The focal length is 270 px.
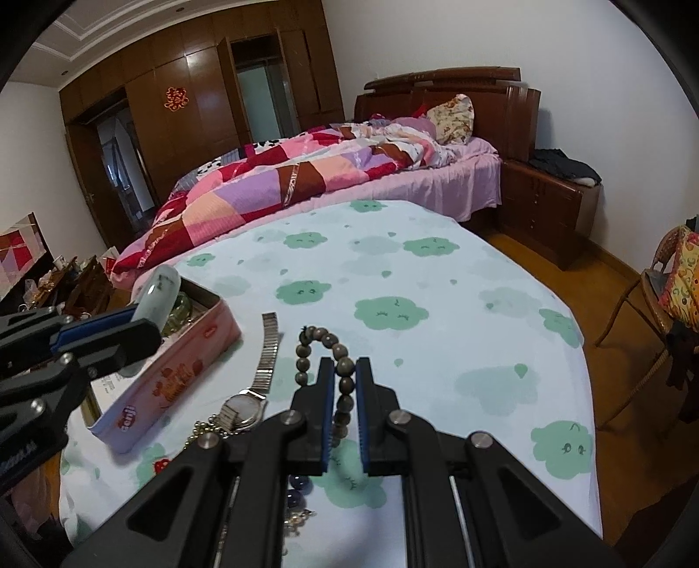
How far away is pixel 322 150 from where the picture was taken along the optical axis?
3.781 ft

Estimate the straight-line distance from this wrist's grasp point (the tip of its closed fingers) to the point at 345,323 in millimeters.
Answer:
128

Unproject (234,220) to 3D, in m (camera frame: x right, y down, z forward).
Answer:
(-0.385, -0.282, 0.888)

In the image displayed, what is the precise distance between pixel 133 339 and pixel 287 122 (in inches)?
152.93

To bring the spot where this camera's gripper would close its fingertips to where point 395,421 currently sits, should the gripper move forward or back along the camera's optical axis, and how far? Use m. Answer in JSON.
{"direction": "back", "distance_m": 0.054}

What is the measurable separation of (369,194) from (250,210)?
0.465m

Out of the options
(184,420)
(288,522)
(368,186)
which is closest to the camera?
(288,522)

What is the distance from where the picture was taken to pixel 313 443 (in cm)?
7.1

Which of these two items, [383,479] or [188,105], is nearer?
[383,479]

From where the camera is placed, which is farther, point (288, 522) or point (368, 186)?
point (368, 186)

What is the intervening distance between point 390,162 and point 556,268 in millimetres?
1046

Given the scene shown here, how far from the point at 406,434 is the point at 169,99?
363.0cm

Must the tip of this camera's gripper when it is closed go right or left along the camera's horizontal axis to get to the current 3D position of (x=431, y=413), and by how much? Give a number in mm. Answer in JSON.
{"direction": "right", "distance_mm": 62}

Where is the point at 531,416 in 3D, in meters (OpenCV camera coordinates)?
(0.131, 0.082, 0.138)

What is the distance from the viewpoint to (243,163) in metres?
1.097

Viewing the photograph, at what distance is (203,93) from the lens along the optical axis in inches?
84.08

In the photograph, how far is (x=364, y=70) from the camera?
2.207 meters

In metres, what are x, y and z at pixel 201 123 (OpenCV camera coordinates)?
(-1.652, -2.070, 2.350)

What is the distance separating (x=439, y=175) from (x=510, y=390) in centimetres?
118.5

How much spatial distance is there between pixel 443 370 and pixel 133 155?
5474 millimetres

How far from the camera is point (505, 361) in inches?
7.06

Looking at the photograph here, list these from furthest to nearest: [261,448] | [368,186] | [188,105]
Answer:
[188,105] → [368,186] → [261,448]

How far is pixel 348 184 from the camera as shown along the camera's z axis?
1.029m

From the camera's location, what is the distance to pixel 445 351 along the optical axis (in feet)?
0.675

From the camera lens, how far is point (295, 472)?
6.7 centimetres

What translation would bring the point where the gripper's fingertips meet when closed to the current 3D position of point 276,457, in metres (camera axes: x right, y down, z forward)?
(-0.018, 0.006, -0.068)

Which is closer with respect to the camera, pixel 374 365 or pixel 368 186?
pixel 374 365
